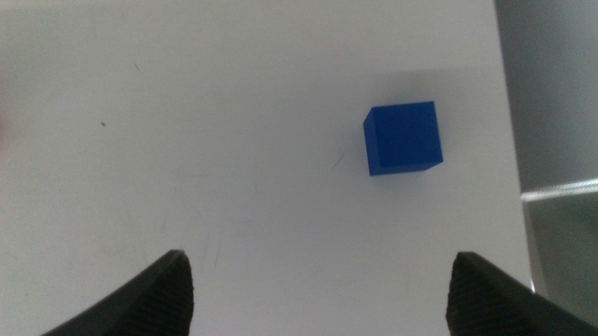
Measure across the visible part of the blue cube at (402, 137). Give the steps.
Real size ≈ 6.0 cm
Edge pixels: (365, 142), (439, 134)
Size in pixels = sqrt((439 - 365)^2 + (142 - 134)^2) = 74 px
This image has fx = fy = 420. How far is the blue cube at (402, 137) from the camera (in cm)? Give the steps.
Depth = focal length * real size / size in pixels = 420 * 6.0 / 74 = 34.1 cm
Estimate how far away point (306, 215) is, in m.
0.37
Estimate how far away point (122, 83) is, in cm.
38.7
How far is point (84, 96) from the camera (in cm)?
38.4
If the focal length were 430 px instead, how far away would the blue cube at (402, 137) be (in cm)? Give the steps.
Depth = focal length * real size / size in pixels = 430 * 6.0 / 74 = 34.9 cm
